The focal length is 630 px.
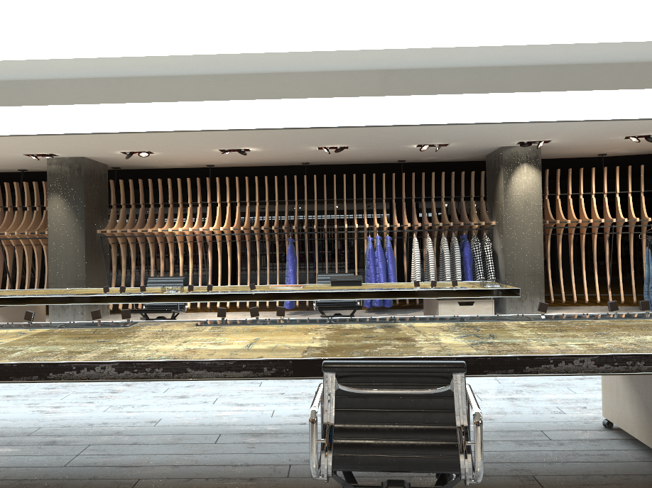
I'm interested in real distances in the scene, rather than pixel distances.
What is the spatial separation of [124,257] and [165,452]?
28.2 feet

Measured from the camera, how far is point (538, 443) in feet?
12.7

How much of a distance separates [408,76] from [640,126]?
4.91 m

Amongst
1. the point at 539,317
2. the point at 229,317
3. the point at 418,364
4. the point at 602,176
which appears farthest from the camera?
the point at 602,176

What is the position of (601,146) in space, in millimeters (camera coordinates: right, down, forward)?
(4651, -1648, 10673)

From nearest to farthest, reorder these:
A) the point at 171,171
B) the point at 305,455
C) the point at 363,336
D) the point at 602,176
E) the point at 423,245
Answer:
the point at 363,336 < the point at 305,455 < the point at 423,245 < the point at 171,171 < the point at 602,176

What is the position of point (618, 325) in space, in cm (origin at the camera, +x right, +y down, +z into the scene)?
(168, 47, 365)

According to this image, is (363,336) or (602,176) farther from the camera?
(602,176)

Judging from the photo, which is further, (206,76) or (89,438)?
(206,76)

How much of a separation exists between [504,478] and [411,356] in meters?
1.06

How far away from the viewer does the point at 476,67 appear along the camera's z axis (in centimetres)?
552

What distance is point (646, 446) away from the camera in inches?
150

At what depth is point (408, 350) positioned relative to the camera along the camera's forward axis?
2.95m

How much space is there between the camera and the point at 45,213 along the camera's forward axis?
1181 cm

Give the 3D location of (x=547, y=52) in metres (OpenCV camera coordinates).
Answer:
(1.80, -1.56, 5.13)

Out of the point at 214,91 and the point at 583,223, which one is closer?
the point at 214,91

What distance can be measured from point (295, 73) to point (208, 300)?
8.40ft

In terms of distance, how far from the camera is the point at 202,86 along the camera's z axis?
556cm

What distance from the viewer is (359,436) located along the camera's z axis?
2.19 m

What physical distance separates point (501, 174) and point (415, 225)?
168cm

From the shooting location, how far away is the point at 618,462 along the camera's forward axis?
3.54m

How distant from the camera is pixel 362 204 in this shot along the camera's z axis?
18558 millimetres

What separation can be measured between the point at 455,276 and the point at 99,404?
7178mm
